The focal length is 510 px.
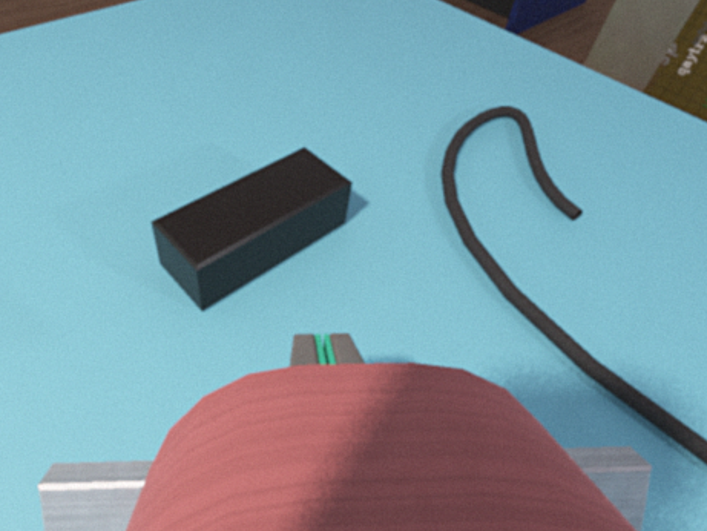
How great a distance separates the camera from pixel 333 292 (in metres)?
0.22

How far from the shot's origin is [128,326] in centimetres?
19.4

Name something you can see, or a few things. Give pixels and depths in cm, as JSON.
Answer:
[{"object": "block", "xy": [250, 226], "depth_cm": 19.9}]

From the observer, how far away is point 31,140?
256 mm

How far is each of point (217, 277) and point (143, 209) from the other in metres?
0.07

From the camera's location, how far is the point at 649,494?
185mm

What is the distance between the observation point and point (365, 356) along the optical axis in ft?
0.66

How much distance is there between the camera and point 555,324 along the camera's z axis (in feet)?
0.71

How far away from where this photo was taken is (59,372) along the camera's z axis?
178 millimetres

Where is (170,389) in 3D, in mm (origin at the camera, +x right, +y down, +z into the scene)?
(-66, 45, 181)

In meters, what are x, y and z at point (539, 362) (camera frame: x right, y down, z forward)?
(0.072, 0.038, 0.213)

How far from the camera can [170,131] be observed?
0.28 m
